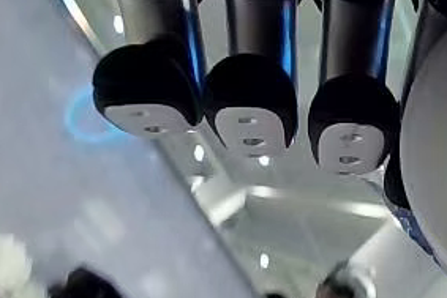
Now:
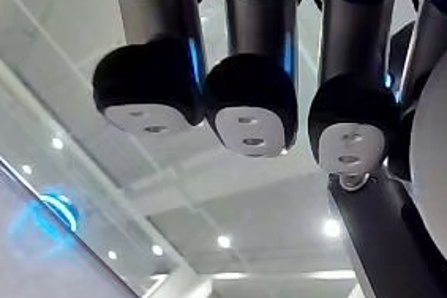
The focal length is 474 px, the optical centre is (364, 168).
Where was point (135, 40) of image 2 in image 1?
on the gripper
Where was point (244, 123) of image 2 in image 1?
on the gripper
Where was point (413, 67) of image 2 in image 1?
on the gripper
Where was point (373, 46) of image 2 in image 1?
on the gripper
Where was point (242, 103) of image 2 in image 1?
on the gripper
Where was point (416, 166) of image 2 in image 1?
on the gripper
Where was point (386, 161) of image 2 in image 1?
on the gripper
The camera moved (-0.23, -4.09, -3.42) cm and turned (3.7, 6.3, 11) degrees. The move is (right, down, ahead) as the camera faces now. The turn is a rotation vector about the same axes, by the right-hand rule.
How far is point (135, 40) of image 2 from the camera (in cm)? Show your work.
Match in image 1: it moves with the camera, so can't triangulate
Depth ≈ 12.2 cm
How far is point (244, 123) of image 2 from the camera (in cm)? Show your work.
Match in image 1: it moves with the camera, so can't triangulate
Depth ≈ 13.0 cm
